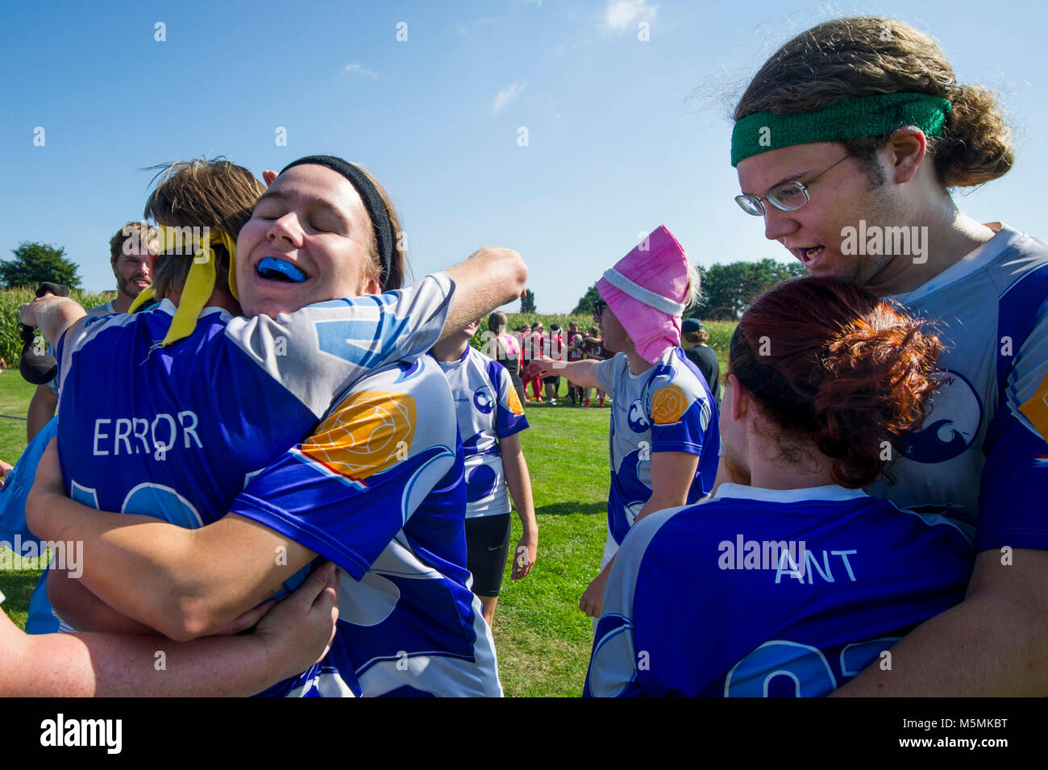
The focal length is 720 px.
1. Need depth of the yellow ribbon headband near (196, 273) from the camera. Answer in a sentence.
The estimated depth of the yellow ribbon headband near (196, 273) from the camera is 0.734 meters.
2. Is the black headband near (368, 205) nearer to the camera than the person in background crowd near (648, 393), or the other way round? Answer in a sentence.
Depth-wise, of the person in background crowd near (648, 393) and the black headband near (368, 205), the nearer is the black headband.
3. How far from the person in background crowd near (648, 393) is the yellow ribbon headband near (196, 273)? Answer in a sentence.
A string stretched from the yellow ribbon headband near (196, 273) to the person in background crowd near (648, 393) would measure 0.873 meters.
